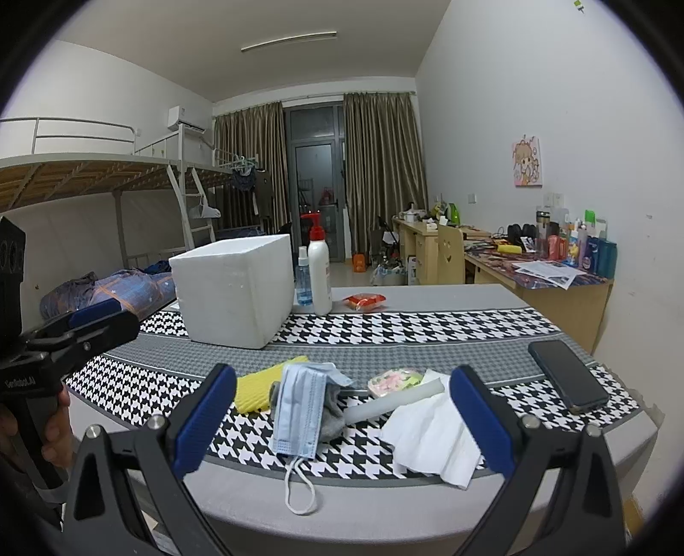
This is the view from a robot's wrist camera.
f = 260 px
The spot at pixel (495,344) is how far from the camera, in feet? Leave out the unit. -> 1.2
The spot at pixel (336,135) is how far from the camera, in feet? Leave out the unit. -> 11.9
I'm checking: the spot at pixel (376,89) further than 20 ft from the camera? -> no
